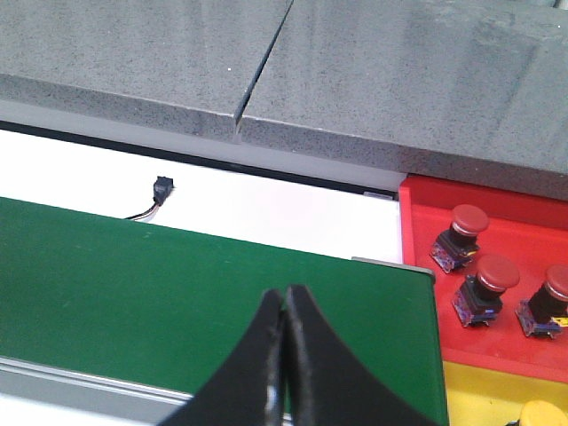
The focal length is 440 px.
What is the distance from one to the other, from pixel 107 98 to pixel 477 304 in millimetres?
475

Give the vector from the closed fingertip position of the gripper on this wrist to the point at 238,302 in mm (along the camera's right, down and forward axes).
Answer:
(-39, 52, 251)

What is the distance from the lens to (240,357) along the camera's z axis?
0.262ft

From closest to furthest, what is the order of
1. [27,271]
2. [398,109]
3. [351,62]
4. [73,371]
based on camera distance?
[73,371]
[27,271]
[398,109]
[351,62]

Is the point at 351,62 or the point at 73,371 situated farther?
the point at 351,62

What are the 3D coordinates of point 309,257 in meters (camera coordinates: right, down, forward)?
(0.026, 0.051, 0.407)

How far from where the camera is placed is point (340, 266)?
40.3cm

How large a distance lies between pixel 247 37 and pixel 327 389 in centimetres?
68.3

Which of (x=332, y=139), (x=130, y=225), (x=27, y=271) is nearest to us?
(x=27, y=271)

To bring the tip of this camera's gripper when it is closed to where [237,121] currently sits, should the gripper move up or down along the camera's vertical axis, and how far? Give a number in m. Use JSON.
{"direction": "up", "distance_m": 0.131}

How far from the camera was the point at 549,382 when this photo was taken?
0.385 metres

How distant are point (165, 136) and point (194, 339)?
0.320m

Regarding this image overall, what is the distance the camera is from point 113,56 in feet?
1.973

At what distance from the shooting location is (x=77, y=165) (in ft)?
1.892

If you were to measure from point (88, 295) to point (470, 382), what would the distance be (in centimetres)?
33.9

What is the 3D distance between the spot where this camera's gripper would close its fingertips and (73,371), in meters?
0.266

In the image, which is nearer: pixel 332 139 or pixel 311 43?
pixel 332 139

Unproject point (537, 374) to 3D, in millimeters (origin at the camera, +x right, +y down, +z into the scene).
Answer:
(223, 150, 383)

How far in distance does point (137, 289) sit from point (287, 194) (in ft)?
0.845

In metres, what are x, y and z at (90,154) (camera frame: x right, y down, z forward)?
(-0.258, -0.065, 0.594)

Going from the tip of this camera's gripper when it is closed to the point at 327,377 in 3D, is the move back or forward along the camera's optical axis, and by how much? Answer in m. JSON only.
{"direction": "back", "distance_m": 0.044}

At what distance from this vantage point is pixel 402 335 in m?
0.360

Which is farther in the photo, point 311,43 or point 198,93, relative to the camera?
point 311,43

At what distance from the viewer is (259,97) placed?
1.842 ft

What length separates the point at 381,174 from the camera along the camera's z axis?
1.843 feet

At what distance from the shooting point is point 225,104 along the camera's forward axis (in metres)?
0.540

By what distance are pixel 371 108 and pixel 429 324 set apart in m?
0.297
